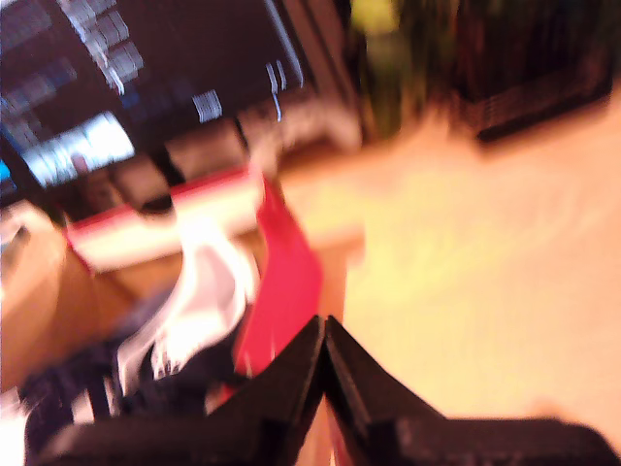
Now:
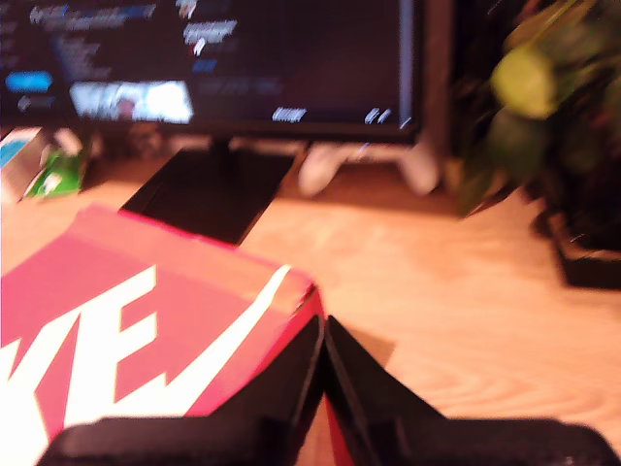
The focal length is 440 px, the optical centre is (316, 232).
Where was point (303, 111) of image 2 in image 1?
[218, 103]
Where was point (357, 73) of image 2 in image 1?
[249, 53]
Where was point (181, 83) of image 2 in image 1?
[117, 123]
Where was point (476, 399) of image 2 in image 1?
[435, 264]
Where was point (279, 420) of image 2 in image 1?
on the gripper
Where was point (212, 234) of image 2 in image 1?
hidden
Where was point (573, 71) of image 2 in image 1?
out of view
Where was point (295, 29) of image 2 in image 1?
[188, 37]
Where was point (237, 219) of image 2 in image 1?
hidden
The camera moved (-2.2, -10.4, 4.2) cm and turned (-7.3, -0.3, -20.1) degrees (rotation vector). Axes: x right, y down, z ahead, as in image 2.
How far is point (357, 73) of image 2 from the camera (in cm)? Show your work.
In image 1: (249, 53)
Lens distortion: small
Without the rotation = (249, 53) rotated by (7.3, 0.3, 20.1) degrees = (327, -28)
Shift in y = -28 - 73 = -101 px
Pixels from centre = -28 - 232 = -260 px
Depth = (focal length * move down - pixels from centre * move ahead) / shift = (440 * (-10.4) - (-260) * 4.2) / (-101) = (-4576 - (-1092)) / (-101) = -3484 / (-101) = 34.5 cm
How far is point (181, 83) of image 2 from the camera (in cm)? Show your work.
In image 1: (117, 123)
Lens distortion: small
Without the rotation = (117, 123) rotated by (7.3, 0.3, 20.1) degrees = (172, -3)
Shift in y = -3 - 83 = -86 px
Pixels from centre = -3 - 232 = -235 px
Depth = (focal length * move down - pixels from centre * move ahead) / shift = (440 * (-10.4) - (-235) * 4.2) / (-86) = (-4576 - (-987)) / (-86) = -3589 / (-86) = 41.7 cm
